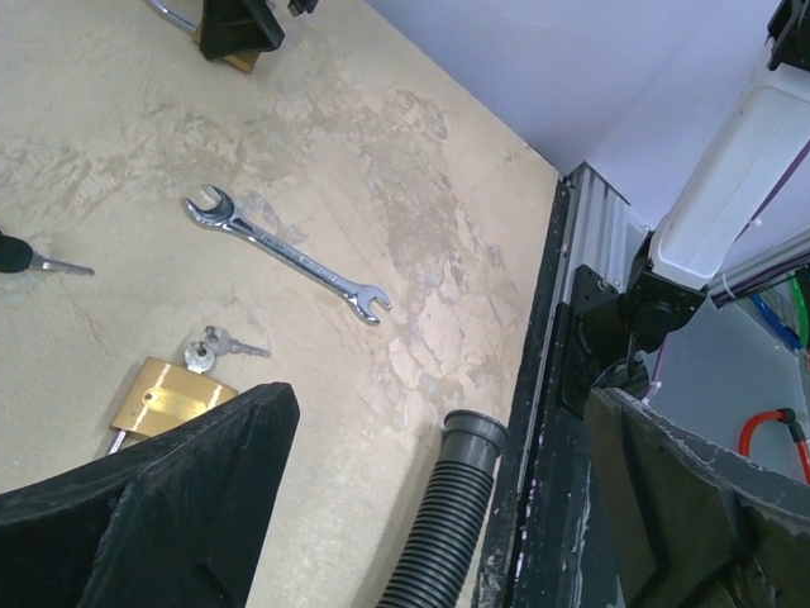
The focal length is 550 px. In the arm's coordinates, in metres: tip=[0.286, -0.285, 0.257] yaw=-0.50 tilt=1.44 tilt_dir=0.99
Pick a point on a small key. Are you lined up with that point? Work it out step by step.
Small key: at (14, 256)
Going straight down, the gripper lands at: (217, 537)
Offset right in the picture ~ -0.148 m
Offset up in the picture ~ 0.132 m
Picture right, in the arm's axes = (cos(yaw), sin(yaw)) = (cos(-0.50), sin(-0.50)) = (0.878, -0.479)
Picture up, in the arm's axes = (-sin(yaw), cos(yaw)) = (0.479, 0.878)
Move = offset right * picture right + offset up * picture up = -0.148 * (0.878, -0.479) + 0.132 * (0.479, 0.878) = (-0.067, 0.187) m
Goal = tip + move = (0.286, -0.285) + (-0.067, 0.187) = (0.219, -0.098) m
Distance to move = sqrt((-0.067)**2 + 0.187**2) = 0.199 m
Lined up (within 0.02 m)? 0.199 >= 0.02, so no
